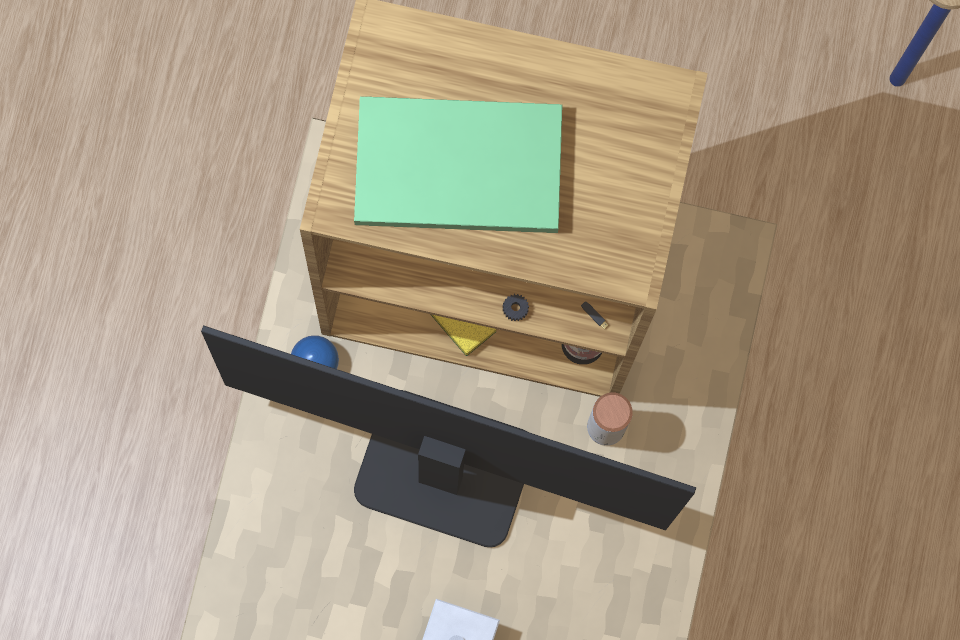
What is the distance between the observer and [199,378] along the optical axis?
4358 mm

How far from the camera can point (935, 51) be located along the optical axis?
4.493 metres

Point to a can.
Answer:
[609, 419]

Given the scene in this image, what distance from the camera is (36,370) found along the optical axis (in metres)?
4.355

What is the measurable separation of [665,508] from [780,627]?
1098 millimetres

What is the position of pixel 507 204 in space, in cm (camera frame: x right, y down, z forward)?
(3.1, -13.2, 298.9)

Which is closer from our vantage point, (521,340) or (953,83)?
(521,340)

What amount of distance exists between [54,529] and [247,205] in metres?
0.628

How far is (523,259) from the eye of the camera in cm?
300.0

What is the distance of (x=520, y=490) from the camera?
358.4 centimetres

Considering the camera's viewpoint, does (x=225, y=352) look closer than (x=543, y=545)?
Yes

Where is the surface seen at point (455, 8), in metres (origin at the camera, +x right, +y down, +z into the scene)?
(-0.042, -0.534, 4.491)

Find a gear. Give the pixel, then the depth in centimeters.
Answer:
[517, 301], 329.7 centimeters

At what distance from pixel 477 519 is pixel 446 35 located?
0.801 metres

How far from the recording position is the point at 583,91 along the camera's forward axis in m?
3.040

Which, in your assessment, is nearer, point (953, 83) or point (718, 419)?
point (718, 419)

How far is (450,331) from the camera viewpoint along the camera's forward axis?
11.794ft

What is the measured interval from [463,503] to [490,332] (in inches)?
9.33

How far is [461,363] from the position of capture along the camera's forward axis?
3613mm
